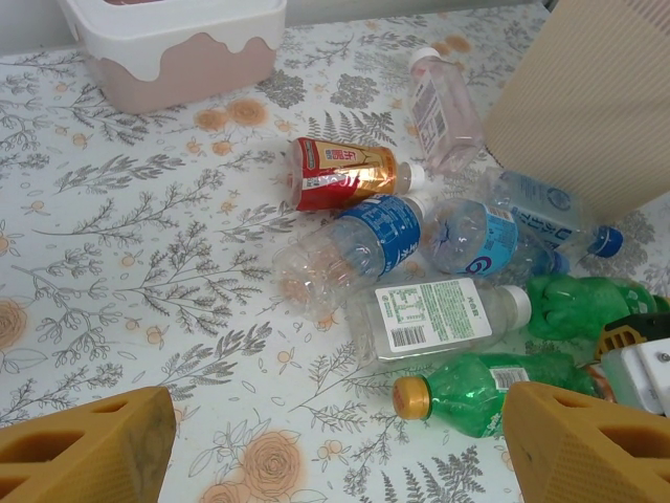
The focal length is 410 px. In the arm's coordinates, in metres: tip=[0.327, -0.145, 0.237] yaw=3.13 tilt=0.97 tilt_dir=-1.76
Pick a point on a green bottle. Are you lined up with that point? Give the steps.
Green bottle: at (466, 390)
Going straight down, the gripper lands at: (260, 457)
Offset right in the picture ≈ 0.141 m
Offset up in the picture ≈ 0.041 m
Picture right, in the arm's axes = (cos(yaw), sin(yaw)) = (cos(3.13), sin(3.13)) = (-1.000, 0.012)
Picture up, in the arm's axes = (-sin(yaw), cos(yaw)) = (-0.012, -1.000)
Move = offset right · picture right + offset up · picture up = 0.141 · (-1.000, 0.012) + 0.041 · (-0.012, -1.000) = (-0.141, -0.039) m
New position = tip + move = (0.327, -0.145) + (-0.141, -0.039) = (0.186, -0.184) m
Length of the move = √((-0.141)² + (-0.039)²) = 0.146 m
Lined up (within 0.02 m)? 0.146 ≥ 0.02, so no
